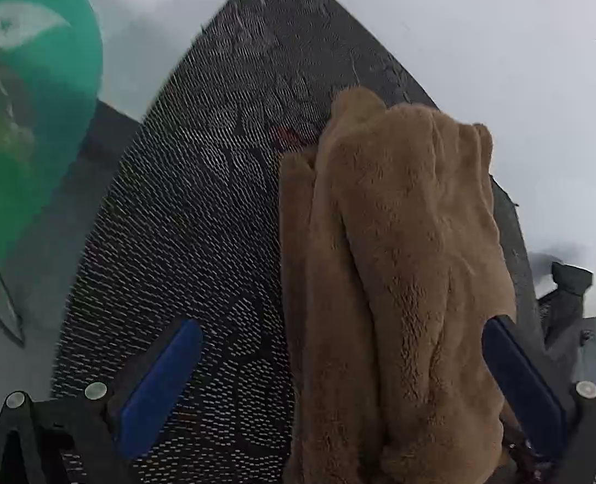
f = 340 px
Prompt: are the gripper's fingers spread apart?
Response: yes, they're apart

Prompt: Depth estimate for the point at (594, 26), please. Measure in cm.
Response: 26.4 cm.

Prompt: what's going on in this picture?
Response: a gripper with blue pads is over a brown fuzzy cloth lying on a dark patterned surface with a pointed end, with part of something green and rounded off to the left.

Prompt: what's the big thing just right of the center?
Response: a folded, fuzzy brown cloth

